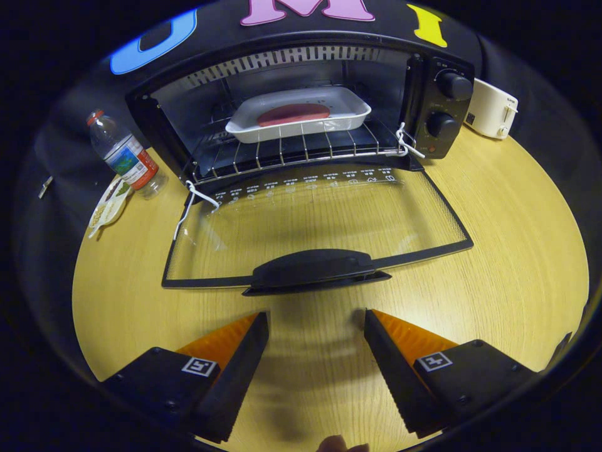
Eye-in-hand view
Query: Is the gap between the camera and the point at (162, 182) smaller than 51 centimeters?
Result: Yes
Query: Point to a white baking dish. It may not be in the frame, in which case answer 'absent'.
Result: (299, 113)
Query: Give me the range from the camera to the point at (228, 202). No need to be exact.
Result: 24 centimeters
